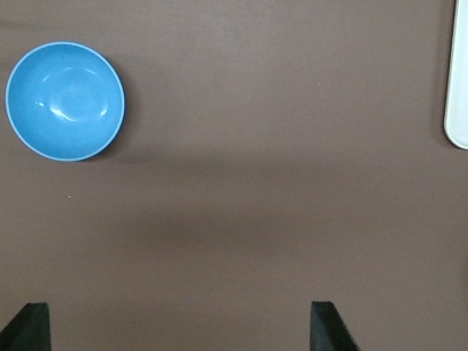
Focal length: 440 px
The physical width of the blue bowl at (65, 98) comes out to 13.5 cm.
Looking through the camera, the blue bowl at (65, 98) is about 53.4 cm away.
